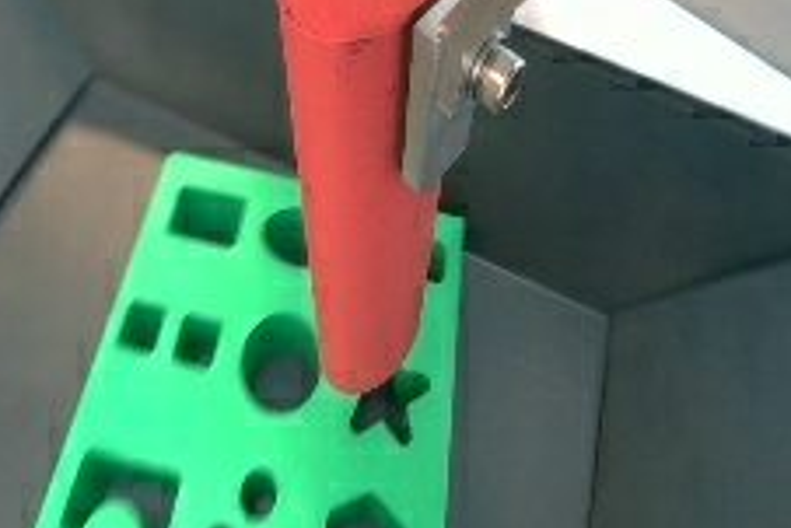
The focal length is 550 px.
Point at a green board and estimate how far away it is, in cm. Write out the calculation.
Location: (204, 480)
Opposite edges: (91, 371), (445, 456)
Size in the image = √((445 − 91)² + (456 − 371)²) = 364 px
True size ≈ 22.7 cm
Depth = focal length × true size / size in the image = 550 × 22.7 / 364 = 34.3 cm
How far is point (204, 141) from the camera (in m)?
0.495
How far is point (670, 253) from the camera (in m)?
0.387
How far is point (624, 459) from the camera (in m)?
0.366
